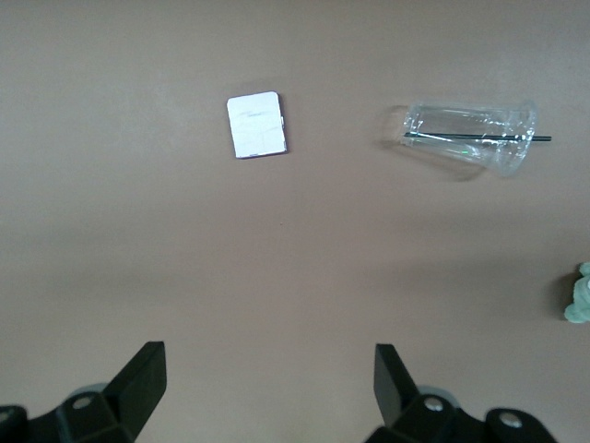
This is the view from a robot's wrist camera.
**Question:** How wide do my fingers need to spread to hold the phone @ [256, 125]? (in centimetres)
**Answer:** 7.9 cm

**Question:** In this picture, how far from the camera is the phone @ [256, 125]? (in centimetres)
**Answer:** 52.5 cm

